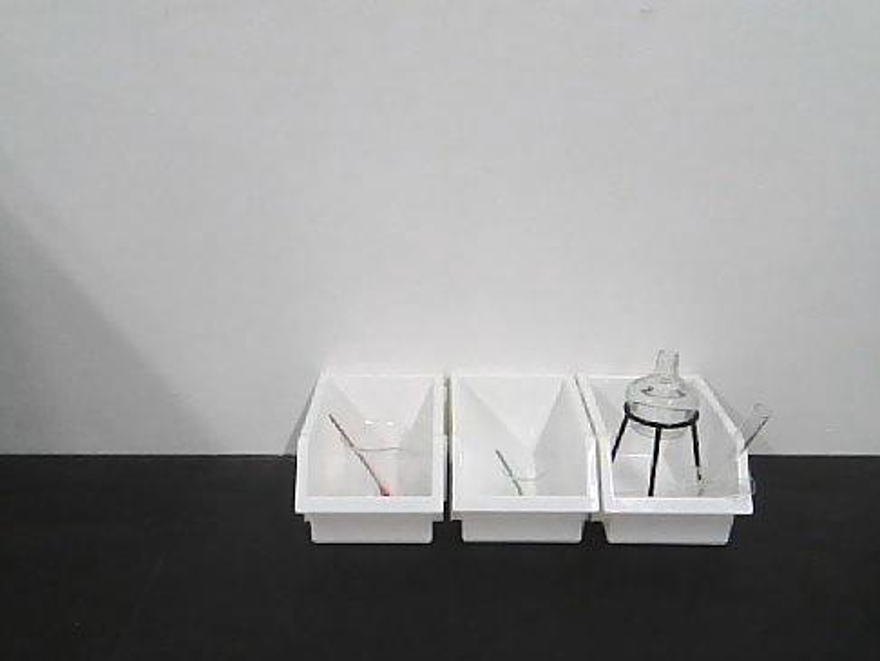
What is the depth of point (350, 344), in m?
1.093
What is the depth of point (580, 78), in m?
0.968
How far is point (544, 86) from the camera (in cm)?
97.3
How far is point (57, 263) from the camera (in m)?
1.056
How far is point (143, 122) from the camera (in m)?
0.996
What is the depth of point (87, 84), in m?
0.971
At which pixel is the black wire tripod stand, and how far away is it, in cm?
(685, 422), 104.7 cm
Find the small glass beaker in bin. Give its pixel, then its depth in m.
(375, 437), 1.117 m
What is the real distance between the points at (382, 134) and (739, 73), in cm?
39.5
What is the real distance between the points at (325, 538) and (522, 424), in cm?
30.5
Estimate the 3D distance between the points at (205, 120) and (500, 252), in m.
0.362
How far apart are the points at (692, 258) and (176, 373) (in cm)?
63.9
